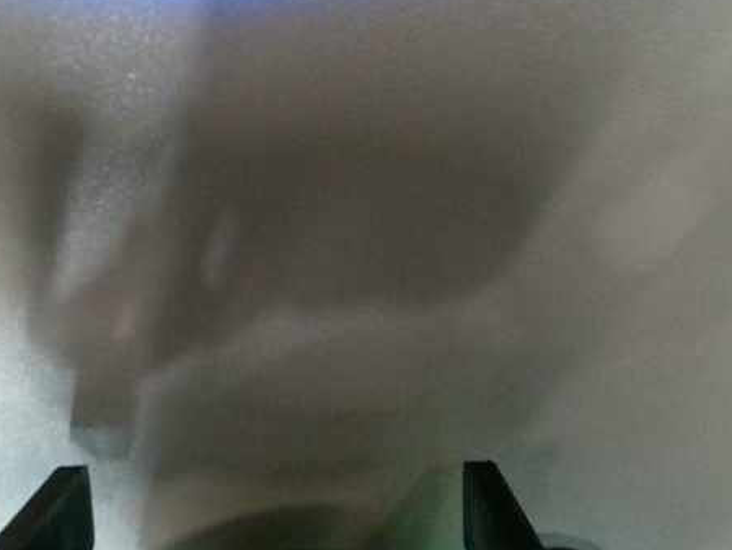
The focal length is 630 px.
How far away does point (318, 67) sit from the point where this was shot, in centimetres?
10 centimetres
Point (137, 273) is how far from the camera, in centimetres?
12 centimetres
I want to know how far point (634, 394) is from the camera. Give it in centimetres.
15 centimetres
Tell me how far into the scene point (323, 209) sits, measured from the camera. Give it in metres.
0.11 metres
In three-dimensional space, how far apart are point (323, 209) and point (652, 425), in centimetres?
10 centimetres
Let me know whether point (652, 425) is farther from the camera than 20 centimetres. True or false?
false
